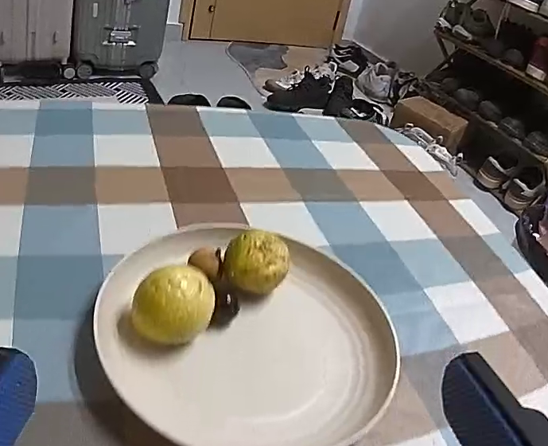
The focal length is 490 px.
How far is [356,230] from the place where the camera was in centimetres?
46.8

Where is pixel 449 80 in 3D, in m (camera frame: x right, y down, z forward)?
(0.684, -0.543, 1.749)

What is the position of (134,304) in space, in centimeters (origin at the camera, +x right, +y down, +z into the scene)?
(-8.6, 5.0, 29.0)

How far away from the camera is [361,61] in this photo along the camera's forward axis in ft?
7.654

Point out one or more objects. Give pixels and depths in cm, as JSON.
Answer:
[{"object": "checked tablecloth", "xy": [60, 189], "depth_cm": 41.3}, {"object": "plate", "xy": [290, 397], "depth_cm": 29.6}]

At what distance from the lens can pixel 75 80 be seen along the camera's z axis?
5.378ft

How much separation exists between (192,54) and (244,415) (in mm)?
2083

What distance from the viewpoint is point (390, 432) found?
291mm

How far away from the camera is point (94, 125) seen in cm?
51.9

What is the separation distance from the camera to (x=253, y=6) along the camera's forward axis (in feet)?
7.604

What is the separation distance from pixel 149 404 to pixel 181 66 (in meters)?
1.923

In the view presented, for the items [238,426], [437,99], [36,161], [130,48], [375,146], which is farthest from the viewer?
[437,99]

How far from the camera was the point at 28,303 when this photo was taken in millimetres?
305

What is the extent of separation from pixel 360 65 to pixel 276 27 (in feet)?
1.651

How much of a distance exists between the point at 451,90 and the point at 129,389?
1.760 metres

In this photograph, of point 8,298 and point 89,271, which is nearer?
point 8,298

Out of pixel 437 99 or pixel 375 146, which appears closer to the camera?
pixel 375 146

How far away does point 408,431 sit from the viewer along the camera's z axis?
11.58 inches
